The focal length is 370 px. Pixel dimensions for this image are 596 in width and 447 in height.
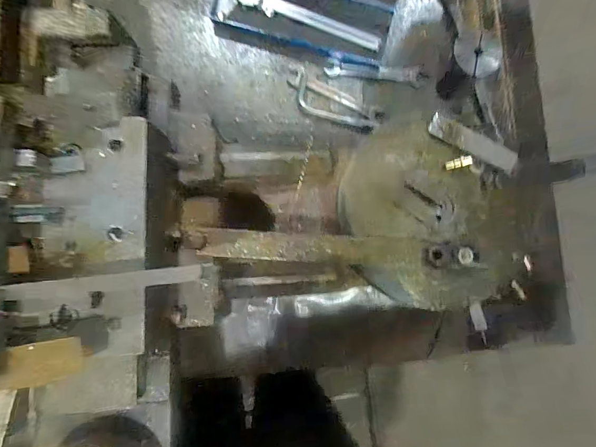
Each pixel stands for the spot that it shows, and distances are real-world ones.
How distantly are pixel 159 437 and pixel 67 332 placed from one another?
0.121 metres

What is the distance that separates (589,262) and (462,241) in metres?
0.352

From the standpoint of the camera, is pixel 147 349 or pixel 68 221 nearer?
pixel 68 221

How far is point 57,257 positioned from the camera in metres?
0.287

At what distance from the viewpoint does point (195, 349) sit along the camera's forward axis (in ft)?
1.442

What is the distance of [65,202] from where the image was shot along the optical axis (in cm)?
29.3

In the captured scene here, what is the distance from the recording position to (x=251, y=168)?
1.272 feet

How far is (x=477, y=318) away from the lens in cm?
41.8

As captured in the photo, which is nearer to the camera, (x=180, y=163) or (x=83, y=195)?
(x=83, y=195)

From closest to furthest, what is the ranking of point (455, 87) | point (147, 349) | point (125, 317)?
1. point (125, 317)
2. point (147, 349)
3. point (455, 87)

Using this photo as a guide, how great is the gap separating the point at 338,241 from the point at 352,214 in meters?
0.030

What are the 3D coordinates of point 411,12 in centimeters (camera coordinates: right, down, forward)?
(16.7, -31.0, 53.0)

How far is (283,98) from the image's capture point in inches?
20.30

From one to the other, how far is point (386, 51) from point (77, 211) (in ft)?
1.394

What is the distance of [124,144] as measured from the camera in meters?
0.296

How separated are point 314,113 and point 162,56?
0.739 ft

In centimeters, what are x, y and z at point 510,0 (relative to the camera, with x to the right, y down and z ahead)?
(30.5, -31.9, 50.6)

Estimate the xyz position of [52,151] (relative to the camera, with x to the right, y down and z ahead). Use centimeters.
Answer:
(-18.4, -5.5, 29.4)

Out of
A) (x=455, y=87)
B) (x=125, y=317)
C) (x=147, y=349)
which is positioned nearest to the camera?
(x=125, y=317)

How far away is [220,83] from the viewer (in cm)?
52.2

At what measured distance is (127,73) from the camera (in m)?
0.342

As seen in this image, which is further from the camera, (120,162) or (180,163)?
(180,163)

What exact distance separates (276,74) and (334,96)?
0.284 ft
